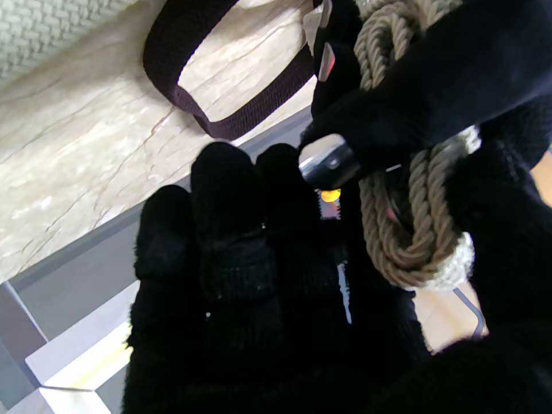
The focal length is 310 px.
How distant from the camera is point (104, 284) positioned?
1.268ft

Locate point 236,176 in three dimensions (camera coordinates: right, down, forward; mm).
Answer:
(-10, -8, 86)

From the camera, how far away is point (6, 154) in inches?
8.87

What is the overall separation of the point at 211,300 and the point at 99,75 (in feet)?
0.659

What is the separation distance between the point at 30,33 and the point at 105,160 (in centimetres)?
18.9

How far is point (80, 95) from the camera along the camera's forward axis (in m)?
0.222

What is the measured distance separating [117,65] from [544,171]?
31.13 inches

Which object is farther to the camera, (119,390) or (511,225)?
(119,390)

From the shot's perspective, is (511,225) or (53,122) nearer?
(511,225)

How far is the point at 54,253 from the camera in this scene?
0.393 m

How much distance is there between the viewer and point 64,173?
28.4 centimetres

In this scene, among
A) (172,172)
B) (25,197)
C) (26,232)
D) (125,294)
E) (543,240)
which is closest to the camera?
(543,240)

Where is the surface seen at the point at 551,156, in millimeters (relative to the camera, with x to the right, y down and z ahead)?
(622, -116, 639)

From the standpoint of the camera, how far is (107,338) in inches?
14.22

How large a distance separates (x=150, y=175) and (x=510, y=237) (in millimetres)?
389

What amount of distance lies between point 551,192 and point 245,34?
685 mm

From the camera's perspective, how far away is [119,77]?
0.757 ft

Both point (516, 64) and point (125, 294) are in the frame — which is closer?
point (516, 64)

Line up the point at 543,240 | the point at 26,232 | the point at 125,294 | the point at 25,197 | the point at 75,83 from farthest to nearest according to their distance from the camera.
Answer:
the point at 125,294
the point at 26,232
the point at 25,197
the point at 75,83
the point at 543,240

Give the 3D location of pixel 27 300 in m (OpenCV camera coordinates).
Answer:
(-0.266, 0.101, 0.370)

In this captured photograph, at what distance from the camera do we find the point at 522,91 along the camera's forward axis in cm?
7.4

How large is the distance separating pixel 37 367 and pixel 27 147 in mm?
241

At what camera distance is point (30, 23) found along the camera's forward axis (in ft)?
0.412
